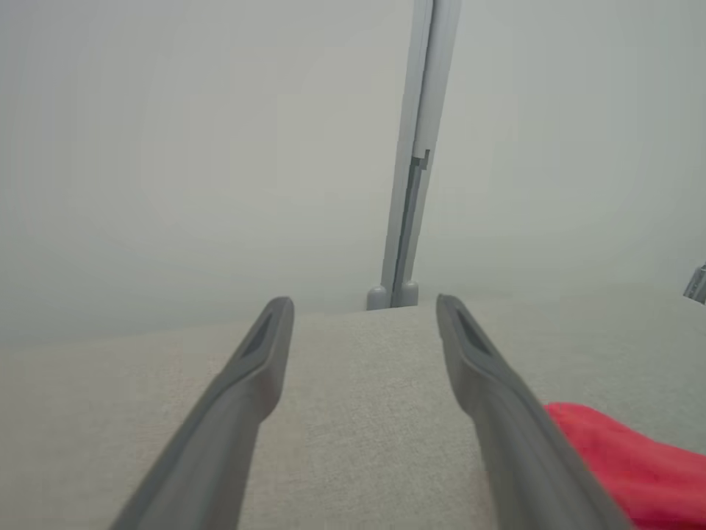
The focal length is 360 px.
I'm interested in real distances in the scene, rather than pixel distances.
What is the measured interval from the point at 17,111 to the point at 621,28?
933mm

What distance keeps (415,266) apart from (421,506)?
0.563 metres

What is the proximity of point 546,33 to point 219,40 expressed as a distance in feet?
1.684

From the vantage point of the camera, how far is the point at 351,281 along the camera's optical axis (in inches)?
27.50

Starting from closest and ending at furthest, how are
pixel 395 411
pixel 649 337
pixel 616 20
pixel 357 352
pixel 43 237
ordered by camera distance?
pixel 395 411 < pixel 357 352 < pixel 649 337 < pixel 43 237 < pixel 616 20

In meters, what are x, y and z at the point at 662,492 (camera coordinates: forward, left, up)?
(0.158, -0.151, -0.111)

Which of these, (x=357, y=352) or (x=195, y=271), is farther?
(x=195, y=271)

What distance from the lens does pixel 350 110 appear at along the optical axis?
56.2cm

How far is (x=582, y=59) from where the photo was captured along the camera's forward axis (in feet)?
2.053

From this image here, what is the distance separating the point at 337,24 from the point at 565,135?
0.473 m

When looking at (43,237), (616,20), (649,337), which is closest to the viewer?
(649,337)

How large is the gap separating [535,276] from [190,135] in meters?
0.757

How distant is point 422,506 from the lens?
0.656 ft

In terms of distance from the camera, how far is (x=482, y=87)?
60.7cm

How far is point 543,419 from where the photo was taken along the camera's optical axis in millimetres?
64

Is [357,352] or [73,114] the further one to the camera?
[73,114]

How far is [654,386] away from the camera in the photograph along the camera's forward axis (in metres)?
0.306

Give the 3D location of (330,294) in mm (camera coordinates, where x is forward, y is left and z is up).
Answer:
(696, 44, -58)

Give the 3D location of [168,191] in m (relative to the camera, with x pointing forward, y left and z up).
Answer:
(0.536, 0.266, 0.106)

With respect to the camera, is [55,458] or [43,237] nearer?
[55,458]

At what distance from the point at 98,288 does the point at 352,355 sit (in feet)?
1.495

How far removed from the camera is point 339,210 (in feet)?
2.058

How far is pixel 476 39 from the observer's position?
0.569 metres
